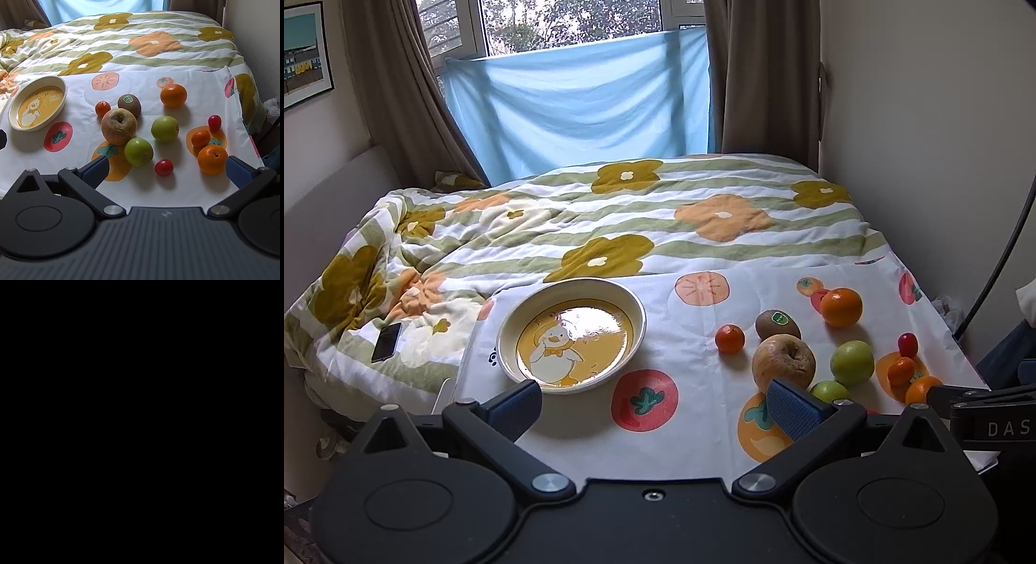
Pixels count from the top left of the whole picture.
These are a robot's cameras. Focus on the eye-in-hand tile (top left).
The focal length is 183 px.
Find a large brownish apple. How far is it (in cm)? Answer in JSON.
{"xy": [119, 126], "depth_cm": 33.0}
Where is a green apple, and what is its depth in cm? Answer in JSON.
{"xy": [138, 151], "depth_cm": 31.2}
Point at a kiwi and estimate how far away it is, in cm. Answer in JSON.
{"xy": [129, 104], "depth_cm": 39.6}
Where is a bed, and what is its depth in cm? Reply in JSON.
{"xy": [139, 37], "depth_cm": 101.5}
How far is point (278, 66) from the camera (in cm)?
81.1
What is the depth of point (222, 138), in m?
0.385
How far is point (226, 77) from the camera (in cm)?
49.0
